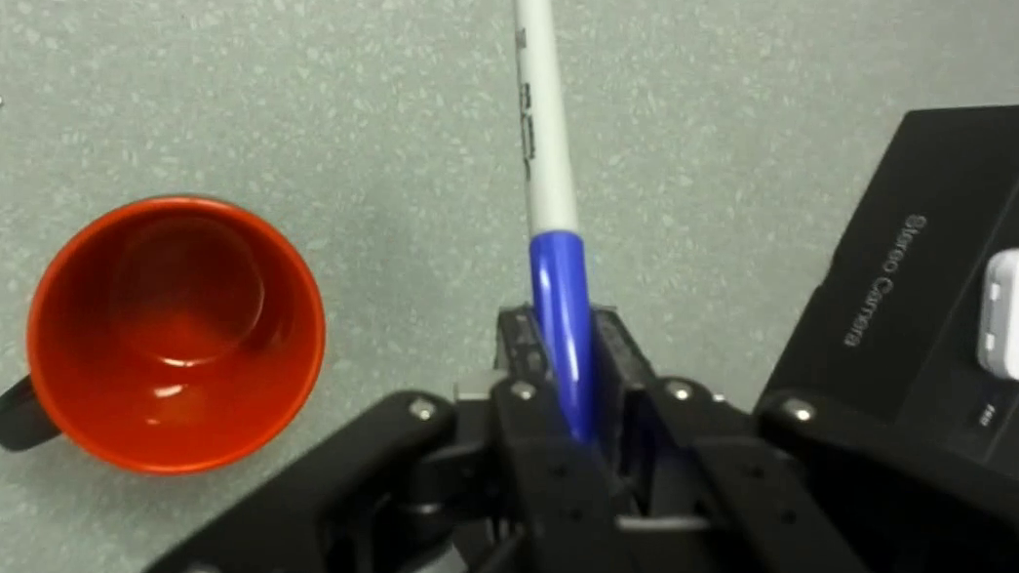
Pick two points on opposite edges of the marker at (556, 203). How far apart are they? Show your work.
True span: about 1.2 cm
Endpoints: (528, 206), (575, 201)
Apparent span = sqrt((575 - 528)^2 + (206 - 201)^2) = 47 px
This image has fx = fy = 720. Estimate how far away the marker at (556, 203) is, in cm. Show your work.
Depth = focal length * true span / apparent span = 720 * 1.2 / 47 = 18.4 cm
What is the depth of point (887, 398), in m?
0.337
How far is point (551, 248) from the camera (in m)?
0.169
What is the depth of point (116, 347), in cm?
27.1
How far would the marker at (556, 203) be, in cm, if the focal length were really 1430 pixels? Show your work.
Depth = focal length * true span / apparent span = 1430 * 1.2 / 47 = 36.5 cm
